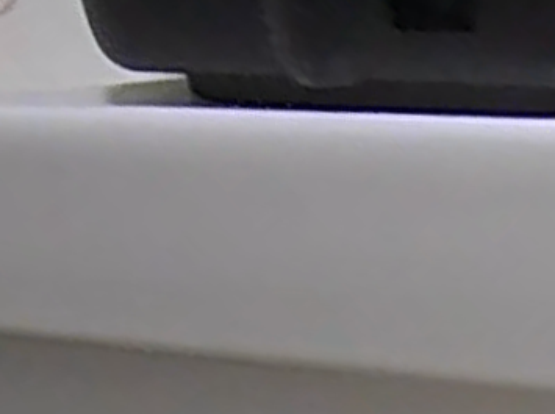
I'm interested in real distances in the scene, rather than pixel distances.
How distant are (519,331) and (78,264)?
0.07m

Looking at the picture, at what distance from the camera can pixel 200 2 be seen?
0.23 metres

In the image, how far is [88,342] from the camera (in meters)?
0.20

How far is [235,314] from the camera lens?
0.19 m

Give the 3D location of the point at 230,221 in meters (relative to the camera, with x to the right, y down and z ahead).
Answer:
(-0.007, 0.002, 0.186)

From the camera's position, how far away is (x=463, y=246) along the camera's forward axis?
16.9 centimetres

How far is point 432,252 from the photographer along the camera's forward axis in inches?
6.83

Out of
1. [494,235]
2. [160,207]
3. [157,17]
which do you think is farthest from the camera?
[157,17]

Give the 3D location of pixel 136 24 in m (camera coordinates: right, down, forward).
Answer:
(-0.026, -0.035, 0.227)

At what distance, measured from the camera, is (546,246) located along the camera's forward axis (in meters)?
0.16

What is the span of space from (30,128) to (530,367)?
0.09m

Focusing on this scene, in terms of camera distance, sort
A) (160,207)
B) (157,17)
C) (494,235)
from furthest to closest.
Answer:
(157,17) → (160,207) → (494,235)

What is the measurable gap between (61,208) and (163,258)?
1.8 cm

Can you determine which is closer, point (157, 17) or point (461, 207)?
point (461, 207)

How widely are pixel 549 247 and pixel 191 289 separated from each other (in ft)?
0.20

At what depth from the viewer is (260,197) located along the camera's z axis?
183mm

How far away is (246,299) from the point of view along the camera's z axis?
19.0cm

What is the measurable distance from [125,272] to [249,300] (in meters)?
0.02

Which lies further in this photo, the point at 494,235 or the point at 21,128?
the point at 21,128

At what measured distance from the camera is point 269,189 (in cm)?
18.2

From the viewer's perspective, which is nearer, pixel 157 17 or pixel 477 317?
pixel 477 317

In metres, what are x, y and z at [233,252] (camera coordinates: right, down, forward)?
(-0.007, 0.007, 0.188)

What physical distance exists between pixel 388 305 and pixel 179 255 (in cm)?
3.5
